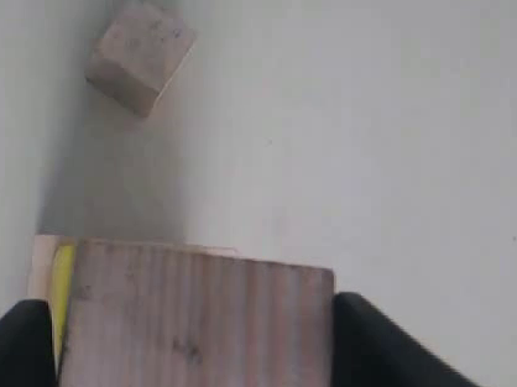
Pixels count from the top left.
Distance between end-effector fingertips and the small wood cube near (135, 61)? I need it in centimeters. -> Looks like 20.2 cm.
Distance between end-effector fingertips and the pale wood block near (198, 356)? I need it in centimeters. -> Looks like 1.6 cm.
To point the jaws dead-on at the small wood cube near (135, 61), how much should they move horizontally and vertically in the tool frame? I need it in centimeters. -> It's 2.2 cm left and 2.1 cm up.
